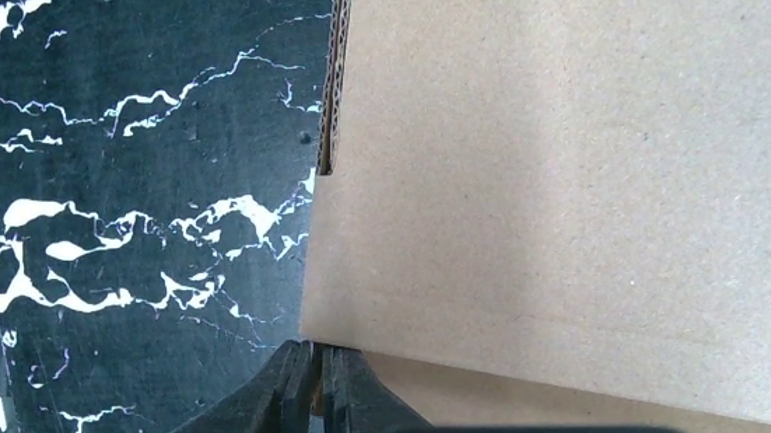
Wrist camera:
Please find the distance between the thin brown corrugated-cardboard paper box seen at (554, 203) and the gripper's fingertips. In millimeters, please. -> 71 millimeters.
